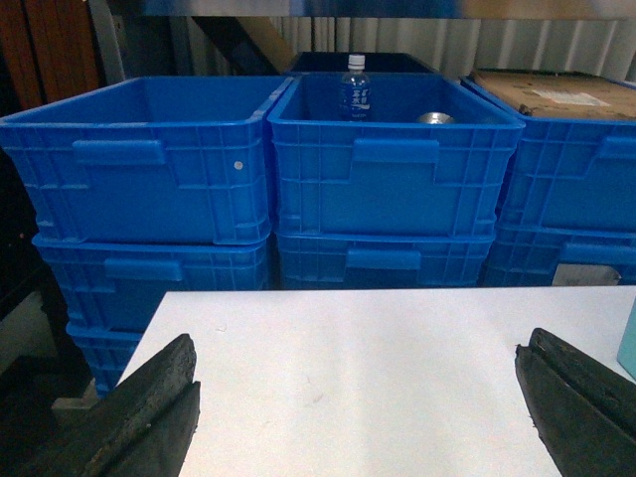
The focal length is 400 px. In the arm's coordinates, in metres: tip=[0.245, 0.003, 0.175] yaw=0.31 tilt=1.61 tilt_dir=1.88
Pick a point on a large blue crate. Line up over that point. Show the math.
Large blue crate: at (392, 174)
Where the gripper would land: below the image
Offset right in the image ≈ 0.077 m
Offset up in the image ≈ 0.421 m
Image right, in the arm's axes = (cos(yaw), sin(yaw)) = (cos(0.31), sin(0.31)) = (0.952, 0.305)
Image up, in the arm's axes = (-sin(yaw), cos(yaw)) = (-0.305, 0.952)
Move = offset right × image right + offset up × image up = 0.077 × (0.952, 0.305) + 0.421 × (-0.305, 0.952) = (-0.055, 0.424) m
Goal = tip + move = (0.245, 0.003) + (-0.055, 0.424) = (0.190, 0.427) m
Length of the move = √((-0.055)² + 0.424²) = 0.428 m
Lined up already (within 0.02 m)? 0.428 ≥ 0.02, so no
